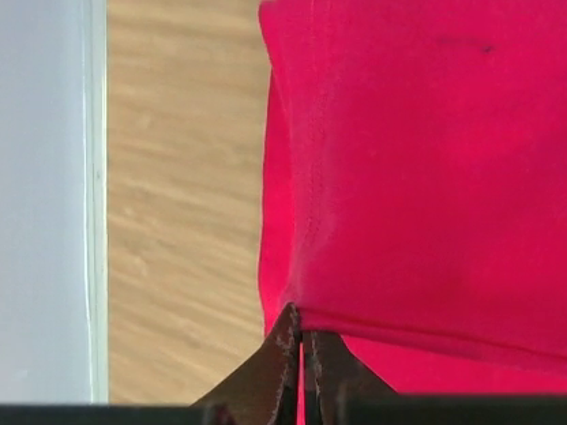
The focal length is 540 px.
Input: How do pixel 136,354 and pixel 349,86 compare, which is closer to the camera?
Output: pixel 349,86
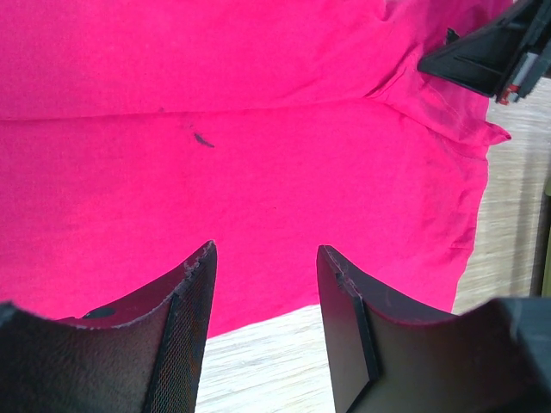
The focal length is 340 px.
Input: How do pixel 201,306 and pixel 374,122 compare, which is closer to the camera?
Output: pixel 201,306
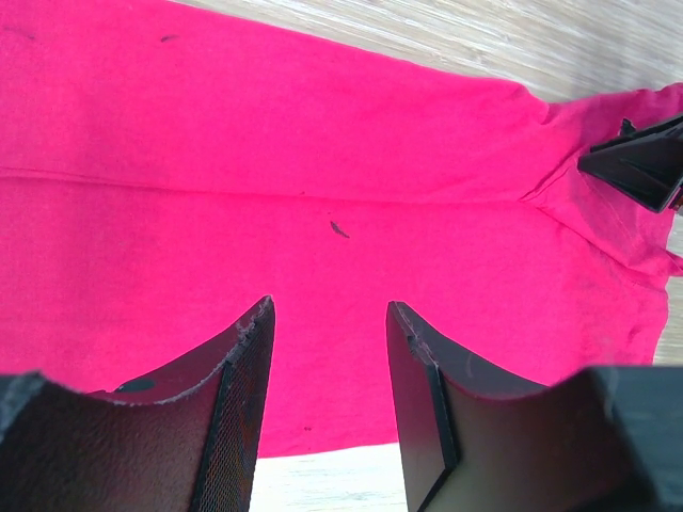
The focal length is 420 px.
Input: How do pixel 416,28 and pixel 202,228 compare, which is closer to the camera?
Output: pixel 202,228
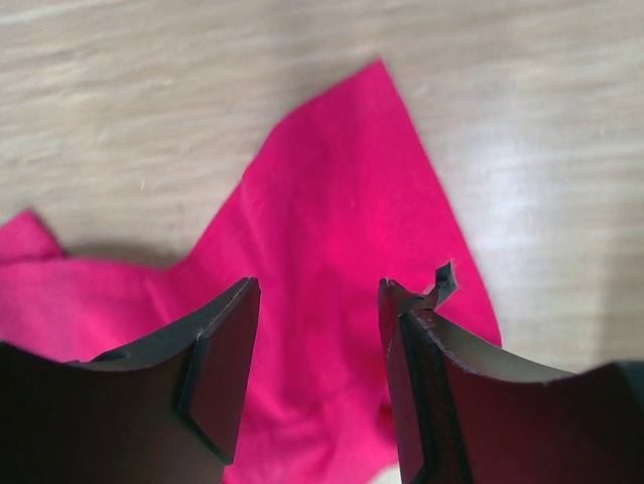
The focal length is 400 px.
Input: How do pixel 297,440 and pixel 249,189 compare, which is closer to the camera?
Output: pixel 249,189
